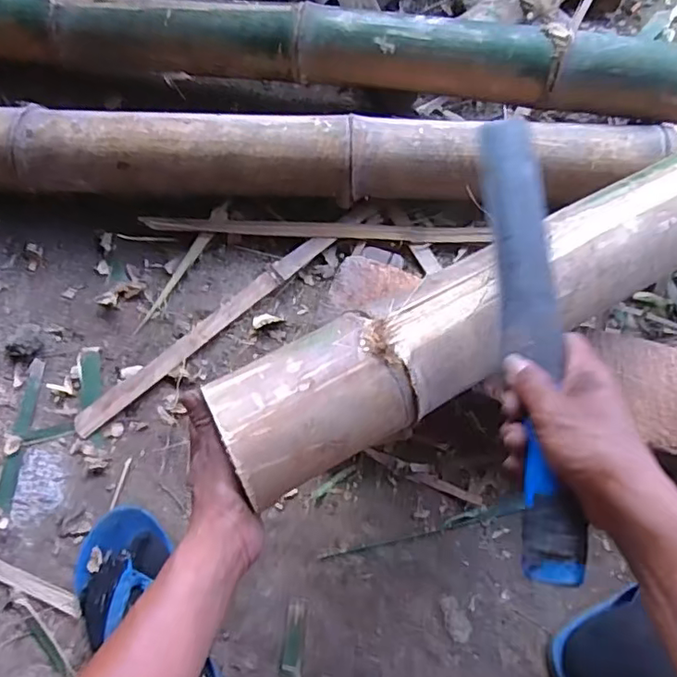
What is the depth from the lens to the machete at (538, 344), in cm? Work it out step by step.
Opposite edges: (508, 120), (558, 586)
True span across the view ≈ 34.7 cm
Span in the image = sqrt((558 - 508)^2 + (586 - 120)^2) = 469 px
Focal length ≈ 570 px
Depth = focal length * true span / span in the image = 570 * 34.7 / 469 = 42.2 cm
